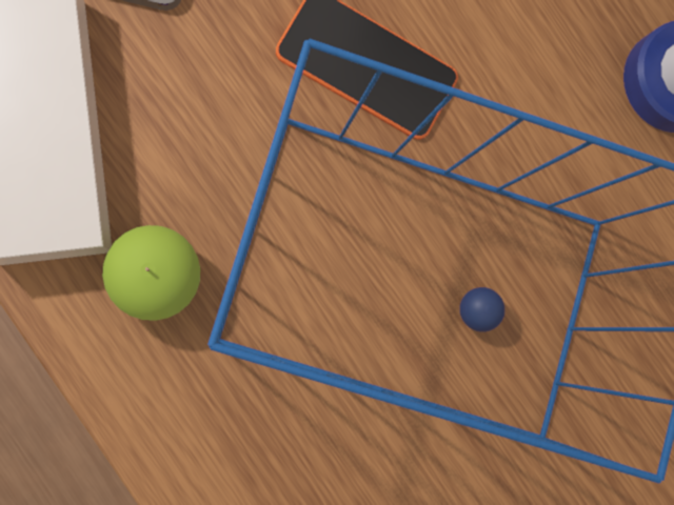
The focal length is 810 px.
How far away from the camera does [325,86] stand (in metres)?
0.733

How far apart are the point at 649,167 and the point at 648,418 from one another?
0.948 ft

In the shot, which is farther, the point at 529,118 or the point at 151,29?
the point at 151,29

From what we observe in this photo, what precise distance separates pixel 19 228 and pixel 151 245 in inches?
4.14

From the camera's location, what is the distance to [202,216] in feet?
2.335

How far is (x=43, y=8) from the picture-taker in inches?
25.85

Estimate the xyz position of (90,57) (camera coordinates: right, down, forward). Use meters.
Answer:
(-0.216, -0.171, 0.706)

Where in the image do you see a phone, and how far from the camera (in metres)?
[353,78], 0.733 metres

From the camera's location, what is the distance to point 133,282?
2.067 ft

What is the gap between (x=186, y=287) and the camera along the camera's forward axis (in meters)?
0.647

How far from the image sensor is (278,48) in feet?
2.383

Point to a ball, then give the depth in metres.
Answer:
(481,309), 0.698 metres

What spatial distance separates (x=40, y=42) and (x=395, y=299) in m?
0.369

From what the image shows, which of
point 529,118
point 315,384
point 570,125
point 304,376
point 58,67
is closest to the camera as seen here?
point 304,376

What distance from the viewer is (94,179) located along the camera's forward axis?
2.131 ft

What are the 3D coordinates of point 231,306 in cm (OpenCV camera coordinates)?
(-9.3, 4.7, 70.8)

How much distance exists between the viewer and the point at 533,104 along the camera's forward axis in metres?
0.763

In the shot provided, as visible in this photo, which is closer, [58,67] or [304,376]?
[304,376]

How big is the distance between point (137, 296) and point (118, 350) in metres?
0.083
